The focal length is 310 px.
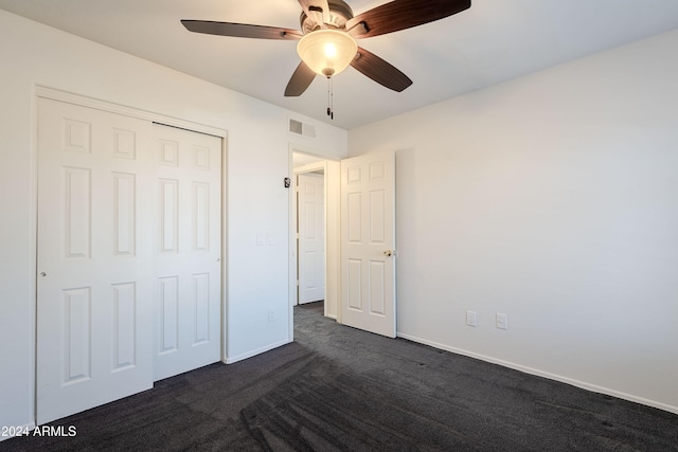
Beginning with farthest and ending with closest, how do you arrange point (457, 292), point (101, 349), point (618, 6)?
point (457, 292) → point (101, 349) → point (618, 6)

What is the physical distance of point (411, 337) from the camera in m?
3.38

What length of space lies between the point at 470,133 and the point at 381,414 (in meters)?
2.51

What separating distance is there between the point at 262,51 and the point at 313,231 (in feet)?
10.7

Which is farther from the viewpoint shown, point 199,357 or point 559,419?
point 199,357

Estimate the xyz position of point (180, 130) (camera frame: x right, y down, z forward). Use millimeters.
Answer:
(-1340, -807, 2623)

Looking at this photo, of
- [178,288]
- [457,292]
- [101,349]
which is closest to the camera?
[101,349]

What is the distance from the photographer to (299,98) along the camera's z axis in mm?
3051

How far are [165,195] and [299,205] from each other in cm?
261

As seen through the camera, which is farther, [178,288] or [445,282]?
[445,282]

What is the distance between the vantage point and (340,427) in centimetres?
189

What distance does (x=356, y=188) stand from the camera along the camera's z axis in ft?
12.4

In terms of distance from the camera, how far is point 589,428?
1887 mm

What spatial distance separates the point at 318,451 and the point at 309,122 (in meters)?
3.07

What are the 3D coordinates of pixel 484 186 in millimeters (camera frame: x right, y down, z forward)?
(1351, -363, 2875)

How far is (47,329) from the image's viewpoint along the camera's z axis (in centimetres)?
197

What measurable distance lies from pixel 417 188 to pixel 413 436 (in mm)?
2292

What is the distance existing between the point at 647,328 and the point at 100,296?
12.4 feet

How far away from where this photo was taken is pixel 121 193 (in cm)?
226

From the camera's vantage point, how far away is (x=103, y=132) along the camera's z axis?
219cm

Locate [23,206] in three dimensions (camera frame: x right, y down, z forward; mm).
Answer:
(-1920, -116, 1889)

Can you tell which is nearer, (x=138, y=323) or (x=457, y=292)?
(x=138, y=323)

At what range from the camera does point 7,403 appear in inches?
71.3
